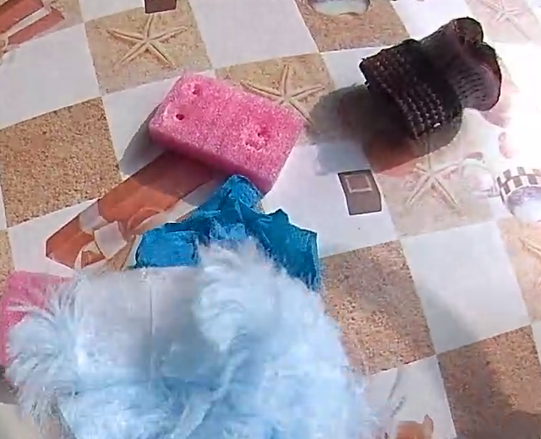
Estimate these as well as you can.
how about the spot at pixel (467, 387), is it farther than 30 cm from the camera No.
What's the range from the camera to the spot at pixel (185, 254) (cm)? 21.5
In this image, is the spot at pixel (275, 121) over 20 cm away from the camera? Yes.
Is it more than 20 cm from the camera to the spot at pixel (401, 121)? Yes.
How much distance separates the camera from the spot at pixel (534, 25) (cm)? 35.8
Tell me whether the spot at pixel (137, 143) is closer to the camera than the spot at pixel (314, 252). No.
